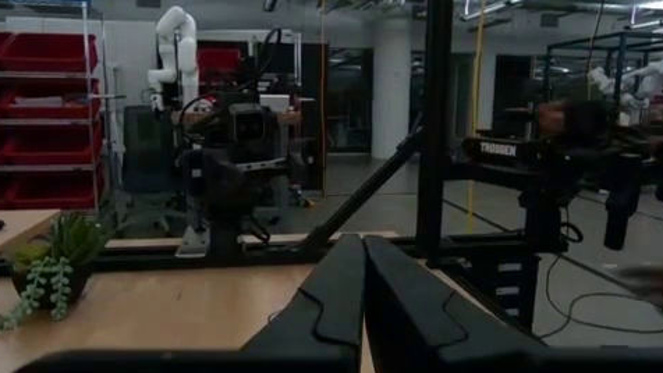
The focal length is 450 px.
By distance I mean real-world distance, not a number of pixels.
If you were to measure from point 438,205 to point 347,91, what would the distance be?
446.3 centimetres

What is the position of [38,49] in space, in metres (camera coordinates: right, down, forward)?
(-1.931, -0.903, 2.872)

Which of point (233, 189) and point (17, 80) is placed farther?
point (17, 80)

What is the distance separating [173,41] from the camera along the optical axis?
2.76m

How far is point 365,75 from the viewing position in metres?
5.17

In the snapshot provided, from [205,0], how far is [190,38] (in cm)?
244.3

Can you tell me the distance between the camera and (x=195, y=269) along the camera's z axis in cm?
73.1

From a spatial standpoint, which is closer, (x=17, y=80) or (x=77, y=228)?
(x=77, y=228)

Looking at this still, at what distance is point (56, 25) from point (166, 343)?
3.36m

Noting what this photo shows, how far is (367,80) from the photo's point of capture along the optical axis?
203.96 inches

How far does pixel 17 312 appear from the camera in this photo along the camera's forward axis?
539 mm

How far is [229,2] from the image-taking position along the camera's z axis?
4873 millimetres

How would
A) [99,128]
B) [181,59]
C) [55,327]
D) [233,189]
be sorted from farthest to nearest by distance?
1. [99,128]
2. [181,59]
3. [233,189]
4. [55,327]

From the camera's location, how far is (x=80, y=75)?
115.74 inches

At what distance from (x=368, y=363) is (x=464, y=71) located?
4.64 metres

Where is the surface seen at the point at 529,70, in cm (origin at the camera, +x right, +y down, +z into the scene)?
(220.4, -129.5, 502.4)

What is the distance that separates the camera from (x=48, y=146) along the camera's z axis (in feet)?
9.71

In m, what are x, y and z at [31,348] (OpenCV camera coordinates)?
(-0.331, 0.179, 0.488)

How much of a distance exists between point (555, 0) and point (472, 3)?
3.179 ft

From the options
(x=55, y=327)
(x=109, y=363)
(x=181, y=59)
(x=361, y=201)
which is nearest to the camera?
(x=109, y=363)

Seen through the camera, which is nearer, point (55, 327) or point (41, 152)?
point (55, 327)

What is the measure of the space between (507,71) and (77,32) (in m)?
4.18

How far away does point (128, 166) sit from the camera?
340.6 centimetres
